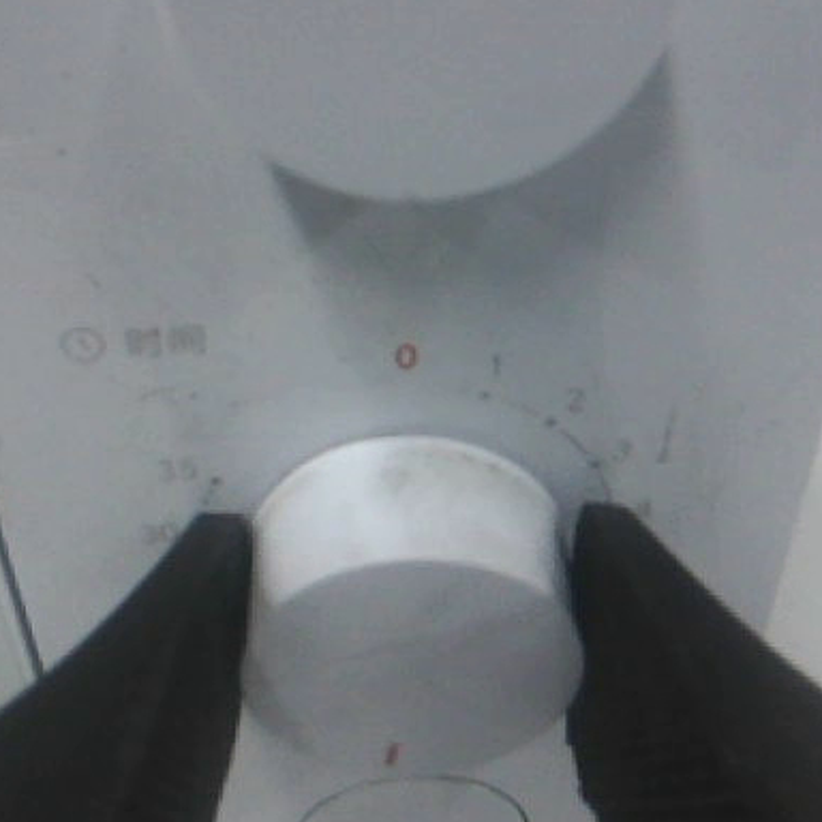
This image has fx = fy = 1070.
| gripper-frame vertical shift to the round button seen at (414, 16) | up 65mm |
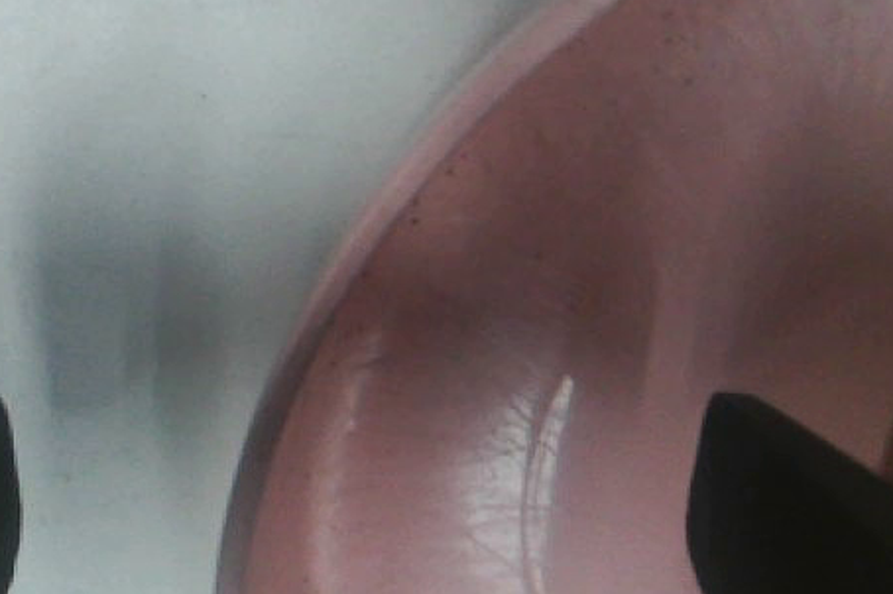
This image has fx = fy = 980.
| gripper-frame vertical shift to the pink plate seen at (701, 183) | up 29mm |
